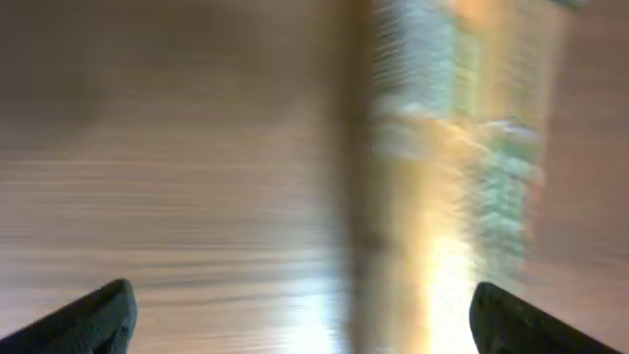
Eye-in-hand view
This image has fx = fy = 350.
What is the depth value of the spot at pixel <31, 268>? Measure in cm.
14.1 centimetres
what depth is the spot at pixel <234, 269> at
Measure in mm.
162 millimetres
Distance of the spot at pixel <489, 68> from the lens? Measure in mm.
175 millimetres
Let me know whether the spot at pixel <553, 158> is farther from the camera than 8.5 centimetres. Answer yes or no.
yes
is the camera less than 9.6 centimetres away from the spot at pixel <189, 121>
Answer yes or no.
no
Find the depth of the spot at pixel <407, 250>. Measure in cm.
18.2 centimetres
